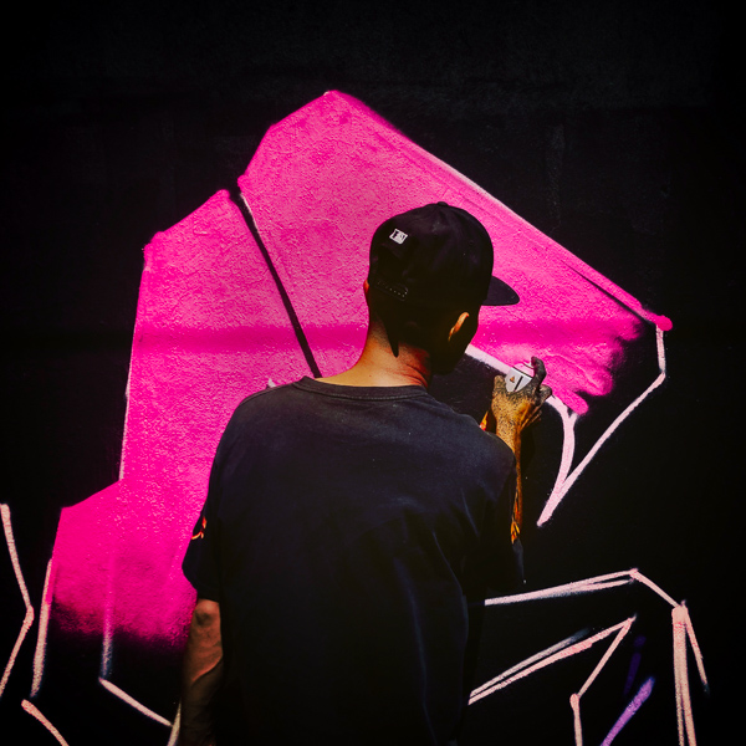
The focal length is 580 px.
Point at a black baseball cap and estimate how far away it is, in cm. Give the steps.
Pixel: (437, 260)
Endpoints: (371, 241), (517, 295)
Size in pixels = √((517 - 371)² + (295 - 241)²) = 156 px
Physical size ≈ 25.5 cm
Depth = focal length · physical size / size in pixels = 580 · 25.5 / 156 = 94.8 cm
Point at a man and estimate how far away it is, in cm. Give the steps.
Pixel: (363, 520)
Endpoints: (285, 740), (468, 214)
Size in pixels = √((468 - 285)² + (740 - 214)²) = 557 px
Physical size ≈ 86.3 cm
Depth = focal length · physical size / size in pixels = 580 · 86.3 / 557 = 89.9 cm
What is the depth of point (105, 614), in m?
1.315
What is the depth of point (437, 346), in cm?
97.0
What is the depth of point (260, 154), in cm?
127.7
